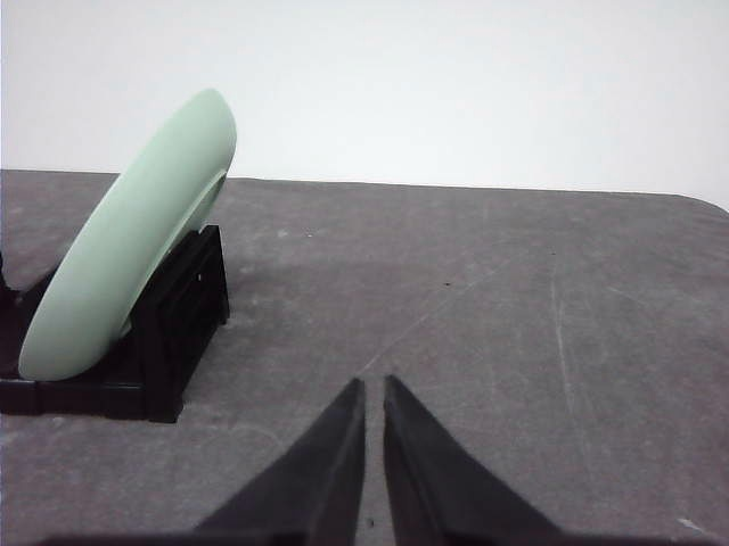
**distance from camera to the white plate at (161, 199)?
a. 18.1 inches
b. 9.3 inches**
b

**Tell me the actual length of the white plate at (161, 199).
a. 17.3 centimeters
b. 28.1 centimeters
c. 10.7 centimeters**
a

